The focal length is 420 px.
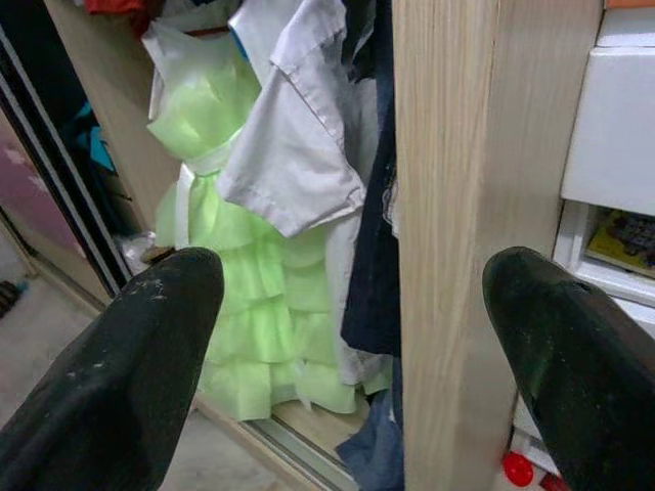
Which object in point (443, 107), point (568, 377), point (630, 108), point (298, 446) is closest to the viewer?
point (568, 377)

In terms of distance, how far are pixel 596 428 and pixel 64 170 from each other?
0.873 m

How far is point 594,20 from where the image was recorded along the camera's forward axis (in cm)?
31.4

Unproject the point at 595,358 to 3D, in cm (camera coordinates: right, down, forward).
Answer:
(4.0, 1.7, 6.2)

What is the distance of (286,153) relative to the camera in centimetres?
43.2

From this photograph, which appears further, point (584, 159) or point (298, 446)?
point (298, 446)

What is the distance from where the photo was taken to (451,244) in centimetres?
22.0

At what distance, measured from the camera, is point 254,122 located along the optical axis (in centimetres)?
42.2

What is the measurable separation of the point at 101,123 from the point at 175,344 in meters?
0.858

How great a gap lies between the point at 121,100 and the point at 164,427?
85.1 cm

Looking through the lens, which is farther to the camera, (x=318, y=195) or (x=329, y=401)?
(x=329, y=401)

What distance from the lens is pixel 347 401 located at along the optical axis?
61.0cm

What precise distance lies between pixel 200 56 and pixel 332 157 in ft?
0.964

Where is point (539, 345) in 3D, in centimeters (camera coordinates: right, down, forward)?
(3.9, 1.8, 7.7)

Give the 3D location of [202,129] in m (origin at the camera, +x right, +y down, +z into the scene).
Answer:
(-0.181, -0.168, 0.592)

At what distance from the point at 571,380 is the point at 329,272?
17.41 inches

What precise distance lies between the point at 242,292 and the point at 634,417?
1.978 feet

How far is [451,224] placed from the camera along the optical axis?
213 mm

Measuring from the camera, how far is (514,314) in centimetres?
8.6

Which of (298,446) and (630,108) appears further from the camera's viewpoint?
(298,446)

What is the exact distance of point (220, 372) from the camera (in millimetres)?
676

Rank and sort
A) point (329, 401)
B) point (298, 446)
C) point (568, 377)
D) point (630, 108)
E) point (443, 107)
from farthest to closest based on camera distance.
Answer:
point (298, 446), point (329, 401), point (630, 108), point (443, 107), point (568, 377)

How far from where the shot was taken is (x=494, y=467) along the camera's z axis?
631 millimetres
